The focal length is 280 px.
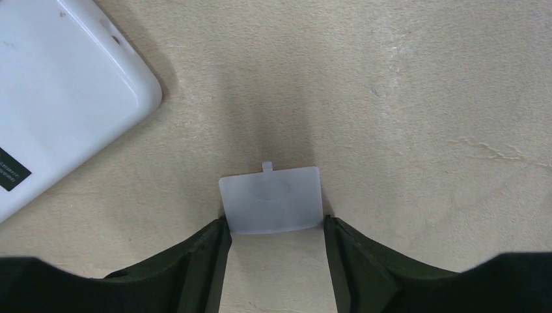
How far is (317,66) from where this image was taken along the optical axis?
11.5cm

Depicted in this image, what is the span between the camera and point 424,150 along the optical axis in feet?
0.439

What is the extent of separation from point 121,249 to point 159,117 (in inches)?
3.43

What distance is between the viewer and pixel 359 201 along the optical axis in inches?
5.77

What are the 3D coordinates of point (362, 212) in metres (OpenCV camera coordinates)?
(0.043, 0.027, 0.150)

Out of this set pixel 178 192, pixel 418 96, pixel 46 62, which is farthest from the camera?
pixel 178 192

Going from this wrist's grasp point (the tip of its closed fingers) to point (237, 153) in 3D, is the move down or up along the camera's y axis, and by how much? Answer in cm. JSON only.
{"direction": "up", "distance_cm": 2.9}

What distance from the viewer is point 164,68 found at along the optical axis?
115 mm

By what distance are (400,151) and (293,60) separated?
66 millimetres

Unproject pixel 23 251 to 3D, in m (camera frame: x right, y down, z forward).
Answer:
(-0.147, 0.052, 0.160)

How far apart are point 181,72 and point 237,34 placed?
2.8 cm

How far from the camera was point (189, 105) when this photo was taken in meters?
0.122

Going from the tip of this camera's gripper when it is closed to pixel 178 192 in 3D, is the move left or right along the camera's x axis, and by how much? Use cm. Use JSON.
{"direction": "left", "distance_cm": 5.0}

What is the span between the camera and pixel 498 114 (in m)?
0.126

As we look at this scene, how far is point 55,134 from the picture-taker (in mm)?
108

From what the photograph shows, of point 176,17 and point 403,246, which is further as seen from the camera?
point 403,246

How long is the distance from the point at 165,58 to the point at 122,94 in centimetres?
2.3

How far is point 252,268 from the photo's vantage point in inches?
6.62

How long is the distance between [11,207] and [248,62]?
0.123 metres

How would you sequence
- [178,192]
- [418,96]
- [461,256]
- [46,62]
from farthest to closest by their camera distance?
[461,256], [178,192], [418,96], [46,62]

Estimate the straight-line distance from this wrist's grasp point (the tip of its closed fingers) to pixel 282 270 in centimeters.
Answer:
4.5

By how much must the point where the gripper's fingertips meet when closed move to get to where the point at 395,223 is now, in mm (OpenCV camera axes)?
(64, 8, 6)

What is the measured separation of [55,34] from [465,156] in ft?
0.571

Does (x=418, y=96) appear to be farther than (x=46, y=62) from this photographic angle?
Yes

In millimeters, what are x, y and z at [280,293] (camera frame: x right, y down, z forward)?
(-1, 84, 178)

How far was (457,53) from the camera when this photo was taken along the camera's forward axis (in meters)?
0.114
